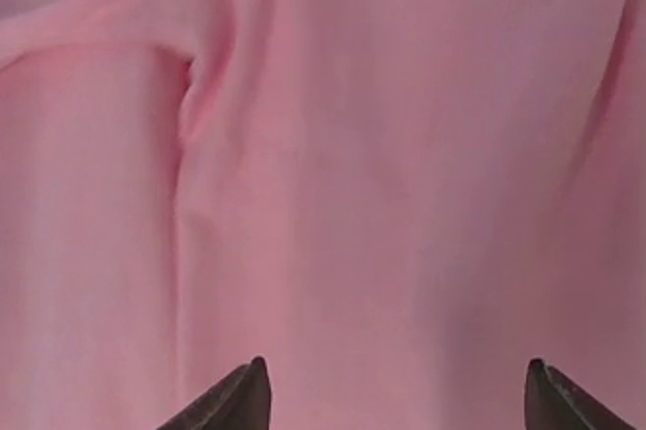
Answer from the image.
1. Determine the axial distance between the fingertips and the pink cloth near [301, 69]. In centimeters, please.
Roughly 9.2cm ahead of the tips.
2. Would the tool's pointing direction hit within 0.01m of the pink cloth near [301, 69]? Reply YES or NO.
NO
